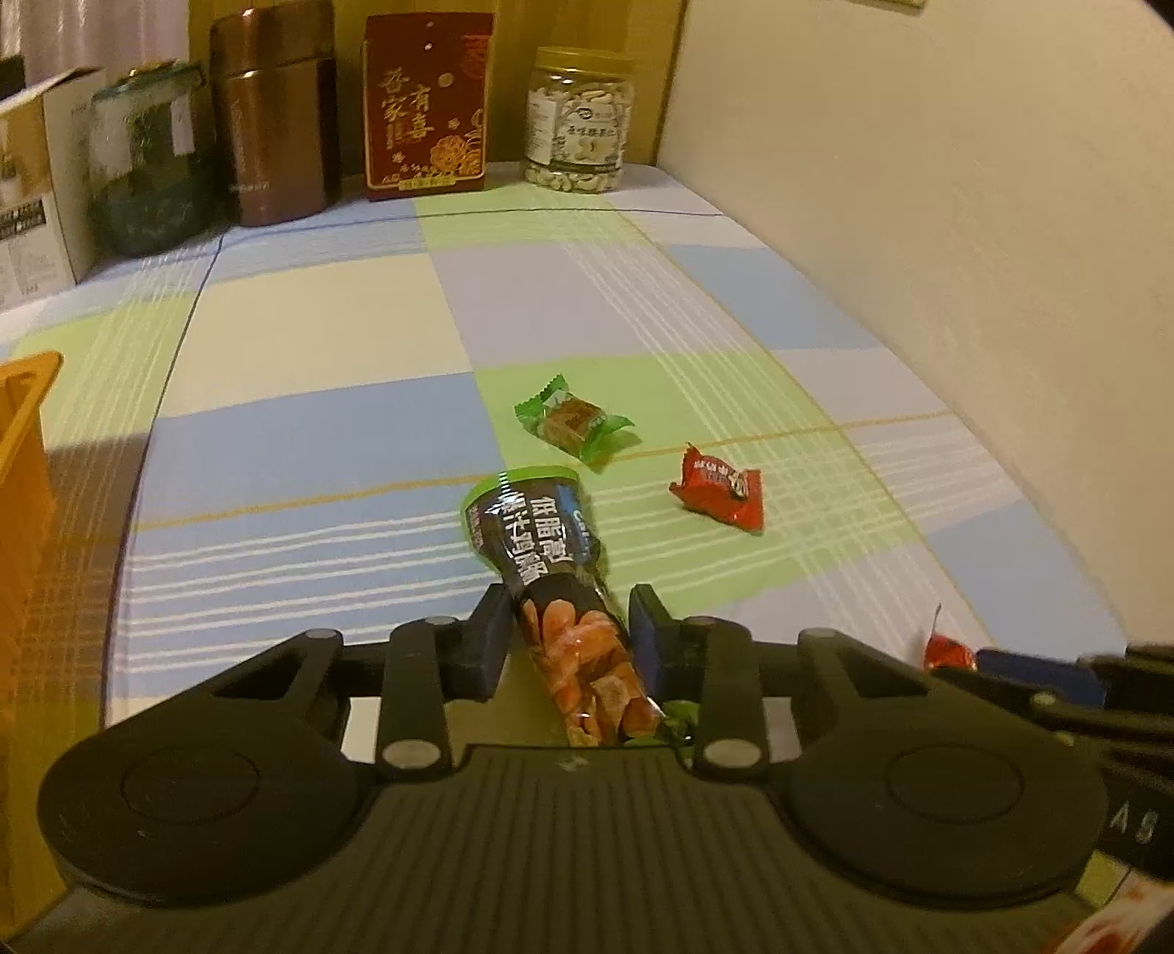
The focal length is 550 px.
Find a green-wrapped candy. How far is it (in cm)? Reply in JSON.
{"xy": [573, 419], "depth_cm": 22.9}
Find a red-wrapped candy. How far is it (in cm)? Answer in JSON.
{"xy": [720, 489], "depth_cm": 20.7}
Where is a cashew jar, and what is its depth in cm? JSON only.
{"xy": [580, 122], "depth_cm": 41.9}
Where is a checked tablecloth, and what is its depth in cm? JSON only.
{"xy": [309, 346], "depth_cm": 26.8}
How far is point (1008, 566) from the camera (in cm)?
21.2
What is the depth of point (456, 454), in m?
0.225
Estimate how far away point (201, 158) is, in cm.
32.7
